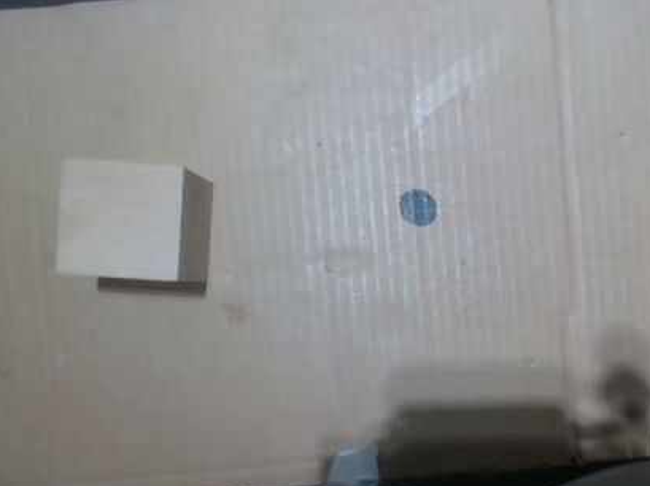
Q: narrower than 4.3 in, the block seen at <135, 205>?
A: Yes
